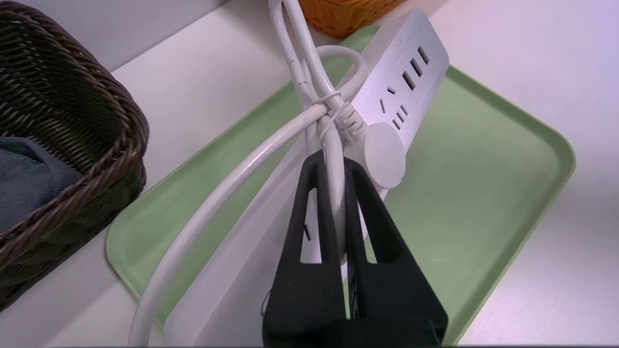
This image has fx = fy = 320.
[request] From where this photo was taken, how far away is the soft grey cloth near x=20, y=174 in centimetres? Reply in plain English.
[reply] 24.1 cm from the camera.
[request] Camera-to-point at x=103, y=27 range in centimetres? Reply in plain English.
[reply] Estimated at 33.1 cm.
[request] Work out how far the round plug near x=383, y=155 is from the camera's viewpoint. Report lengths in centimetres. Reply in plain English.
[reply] 18.6 cm.
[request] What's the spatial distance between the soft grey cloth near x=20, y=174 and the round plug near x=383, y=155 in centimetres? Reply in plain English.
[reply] Around 26.9 cm, point to point.
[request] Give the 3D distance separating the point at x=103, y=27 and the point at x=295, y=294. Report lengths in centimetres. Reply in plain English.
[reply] Just about 37.1 cm.
